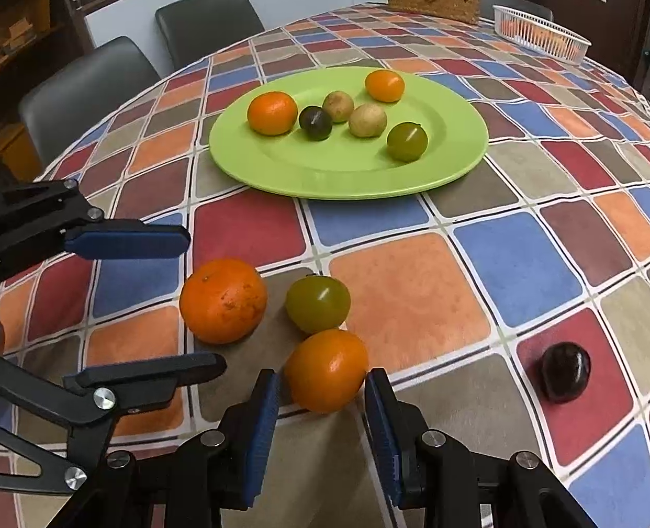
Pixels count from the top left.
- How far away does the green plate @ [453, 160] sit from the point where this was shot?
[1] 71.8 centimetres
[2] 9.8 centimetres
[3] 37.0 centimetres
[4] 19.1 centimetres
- 4
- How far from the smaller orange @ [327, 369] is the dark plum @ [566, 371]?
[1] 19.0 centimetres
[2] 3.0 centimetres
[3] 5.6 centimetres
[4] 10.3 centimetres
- 4
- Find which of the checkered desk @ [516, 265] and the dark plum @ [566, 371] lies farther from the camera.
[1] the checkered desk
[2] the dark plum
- 1
